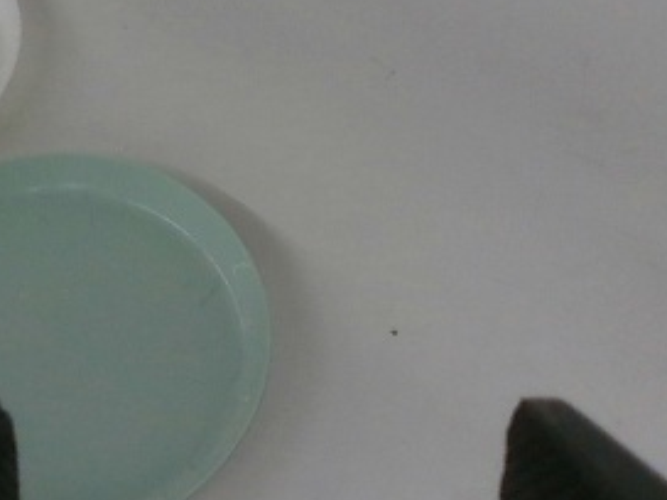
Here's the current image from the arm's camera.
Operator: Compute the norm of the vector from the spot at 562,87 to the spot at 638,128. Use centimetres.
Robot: Approximately 4.3 centimetres.
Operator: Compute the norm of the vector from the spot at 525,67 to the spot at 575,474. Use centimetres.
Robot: Approximately 51.2 centimetres.
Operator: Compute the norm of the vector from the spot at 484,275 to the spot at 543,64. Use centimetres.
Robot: Approximately 13.8 centimetres.
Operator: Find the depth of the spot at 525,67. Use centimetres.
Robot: Looks like 59.5 centimetres.
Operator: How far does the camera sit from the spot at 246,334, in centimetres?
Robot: It's roughly 48.8 centimetres from the lens.
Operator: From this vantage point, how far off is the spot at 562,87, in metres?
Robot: It's 0.591 metres away.
